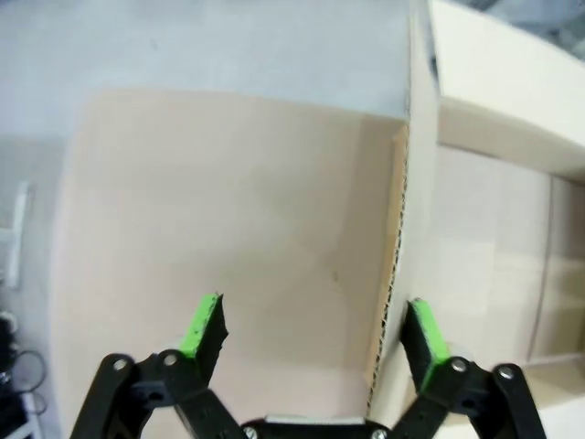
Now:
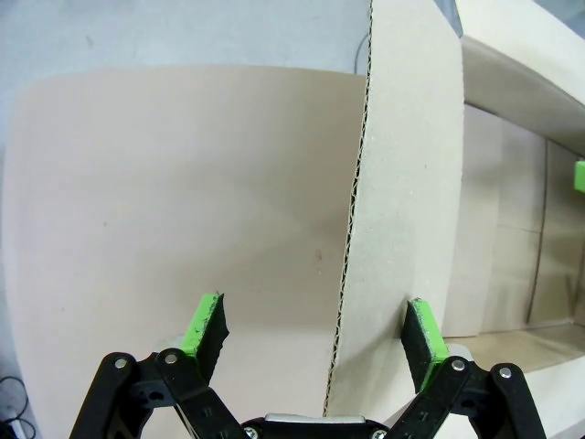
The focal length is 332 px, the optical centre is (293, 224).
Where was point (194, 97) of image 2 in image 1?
[240, 124]
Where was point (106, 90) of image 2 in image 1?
[163, 107]
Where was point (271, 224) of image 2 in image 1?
[296, 245]
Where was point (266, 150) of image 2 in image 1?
[299, 178]
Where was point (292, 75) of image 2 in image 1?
[330, 112]
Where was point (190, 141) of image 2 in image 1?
[233, 163]
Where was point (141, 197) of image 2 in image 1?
[184, 206]
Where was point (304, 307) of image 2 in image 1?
[316, 323]
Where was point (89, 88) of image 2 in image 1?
[147, 103]
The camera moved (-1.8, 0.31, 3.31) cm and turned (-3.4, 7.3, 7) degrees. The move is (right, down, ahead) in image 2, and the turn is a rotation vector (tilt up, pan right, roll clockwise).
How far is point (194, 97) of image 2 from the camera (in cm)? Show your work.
Match in image 1: (240, 124)
Lens distortion: too large to triangulate
Depth ≈ 27.4 cm
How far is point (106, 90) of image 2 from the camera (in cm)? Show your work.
Match in image 1: (163, 107)
Lens distortion: too large to triangulate
Depth ≈ 26.1 cm
